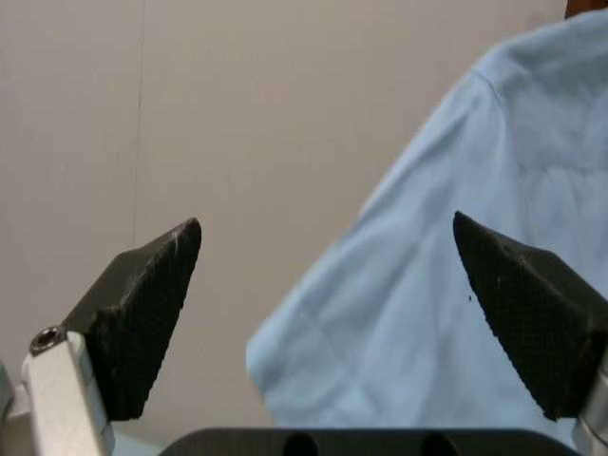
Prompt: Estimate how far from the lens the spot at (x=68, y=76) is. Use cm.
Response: 60.5 cm

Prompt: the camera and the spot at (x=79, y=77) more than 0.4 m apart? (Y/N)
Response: Y

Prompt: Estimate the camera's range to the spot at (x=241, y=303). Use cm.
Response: 59.1 cm

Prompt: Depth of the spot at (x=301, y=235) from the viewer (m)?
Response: 0.557 m

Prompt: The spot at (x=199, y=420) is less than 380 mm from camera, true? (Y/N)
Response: N

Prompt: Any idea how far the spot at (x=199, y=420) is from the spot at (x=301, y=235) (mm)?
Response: 360 mm

